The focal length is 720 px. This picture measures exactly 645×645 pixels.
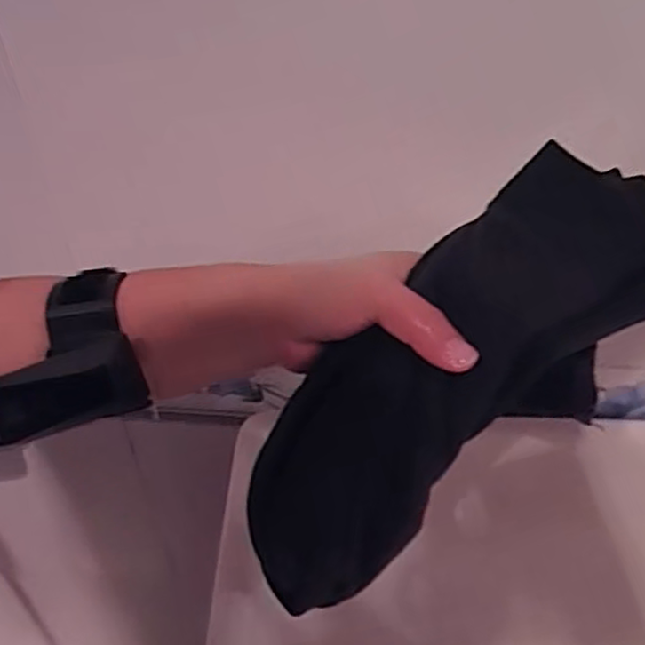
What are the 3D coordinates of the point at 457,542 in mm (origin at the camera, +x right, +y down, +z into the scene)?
(92, 150, 497)

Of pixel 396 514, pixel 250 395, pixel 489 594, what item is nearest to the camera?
pixel 396 514

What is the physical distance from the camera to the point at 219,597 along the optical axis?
17.09 inches

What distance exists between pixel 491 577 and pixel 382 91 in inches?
12.93

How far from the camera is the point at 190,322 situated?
34.4 centimetres

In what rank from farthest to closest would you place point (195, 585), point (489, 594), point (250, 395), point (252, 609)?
point (195, 585), point (250, 395), point (489, 594), point (252, 609)

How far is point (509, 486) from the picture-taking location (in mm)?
508

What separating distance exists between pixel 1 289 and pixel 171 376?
3.93 inches

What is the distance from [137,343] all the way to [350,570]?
0.502 feet

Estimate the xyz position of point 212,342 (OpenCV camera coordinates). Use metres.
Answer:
(-0.054, 0.010, 0.350)

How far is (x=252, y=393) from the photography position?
0.549 m

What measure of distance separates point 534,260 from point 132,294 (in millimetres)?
192

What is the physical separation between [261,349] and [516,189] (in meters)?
0.142

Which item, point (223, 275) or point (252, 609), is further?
point (252, 609)

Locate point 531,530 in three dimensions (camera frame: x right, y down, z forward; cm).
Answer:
(14.4, 14.3, 50.0)

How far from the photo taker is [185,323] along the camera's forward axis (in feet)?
1.133

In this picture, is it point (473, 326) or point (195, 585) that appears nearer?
point (473, 326)

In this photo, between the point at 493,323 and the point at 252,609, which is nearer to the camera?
the point at 493,323

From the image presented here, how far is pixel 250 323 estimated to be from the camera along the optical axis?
34.1 centimetres

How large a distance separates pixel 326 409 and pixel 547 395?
0.101m

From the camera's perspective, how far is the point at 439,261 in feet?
1.045

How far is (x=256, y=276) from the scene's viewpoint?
0.343m

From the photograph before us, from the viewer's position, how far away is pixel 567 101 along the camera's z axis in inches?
13.79
